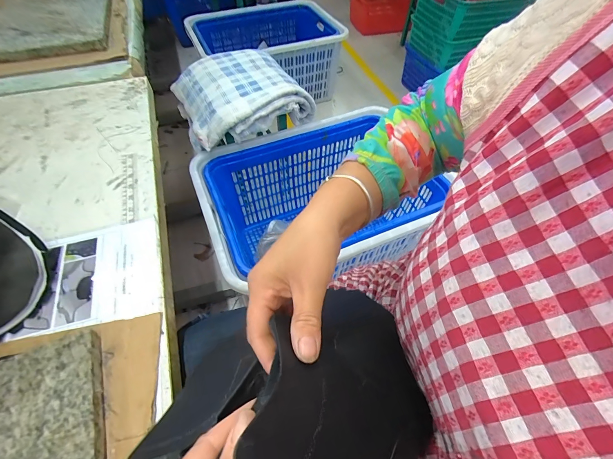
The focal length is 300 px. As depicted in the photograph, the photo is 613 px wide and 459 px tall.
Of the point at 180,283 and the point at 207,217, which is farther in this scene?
the point at 180,283

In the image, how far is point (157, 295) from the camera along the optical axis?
377 millimetres

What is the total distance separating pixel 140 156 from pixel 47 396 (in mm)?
380

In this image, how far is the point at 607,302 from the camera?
0.134 m

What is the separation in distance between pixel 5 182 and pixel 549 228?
71.4cm

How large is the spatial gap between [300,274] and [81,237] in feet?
1.223

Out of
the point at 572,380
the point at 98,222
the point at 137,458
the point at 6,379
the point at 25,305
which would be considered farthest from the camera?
the point at 98,222

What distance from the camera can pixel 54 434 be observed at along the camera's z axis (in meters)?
0.271

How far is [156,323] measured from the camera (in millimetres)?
357

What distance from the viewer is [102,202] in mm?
467

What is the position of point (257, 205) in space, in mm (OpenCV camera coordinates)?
(-210, -104, 1278)

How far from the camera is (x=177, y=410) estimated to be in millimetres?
285

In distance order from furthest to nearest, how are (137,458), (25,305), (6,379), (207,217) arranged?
1. (207,217)
2. (25,305)
3. (6,379)
4. (137,458)

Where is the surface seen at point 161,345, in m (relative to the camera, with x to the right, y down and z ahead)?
(-0.168, 0.134, 0.342)

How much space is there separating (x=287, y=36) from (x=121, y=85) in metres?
1.640

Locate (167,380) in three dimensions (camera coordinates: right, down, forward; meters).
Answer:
(-0.152, 0.164, 0.323)

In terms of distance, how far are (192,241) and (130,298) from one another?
3.070 feet

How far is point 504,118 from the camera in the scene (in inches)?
7.44

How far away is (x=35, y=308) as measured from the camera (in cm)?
36.2

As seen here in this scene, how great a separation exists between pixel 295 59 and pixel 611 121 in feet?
5.697

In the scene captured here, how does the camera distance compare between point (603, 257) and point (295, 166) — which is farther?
point (295, 166)

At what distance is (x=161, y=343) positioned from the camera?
1.128 ft

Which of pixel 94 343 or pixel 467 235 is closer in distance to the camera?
pixel 467 235
